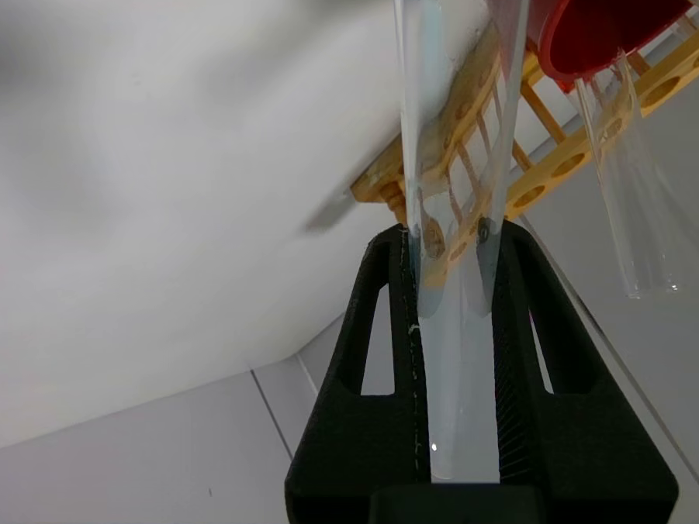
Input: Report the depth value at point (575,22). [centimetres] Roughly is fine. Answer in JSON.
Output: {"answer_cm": 18}
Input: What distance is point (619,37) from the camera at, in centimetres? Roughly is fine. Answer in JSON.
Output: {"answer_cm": 18}
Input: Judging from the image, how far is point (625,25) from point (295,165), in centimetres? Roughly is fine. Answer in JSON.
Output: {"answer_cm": 20}
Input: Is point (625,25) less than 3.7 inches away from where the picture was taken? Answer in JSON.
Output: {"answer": false}
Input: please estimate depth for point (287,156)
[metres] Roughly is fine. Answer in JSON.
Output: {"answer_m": 0.31}
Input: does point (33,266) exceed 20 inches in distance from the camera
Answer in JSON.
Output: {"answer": false}
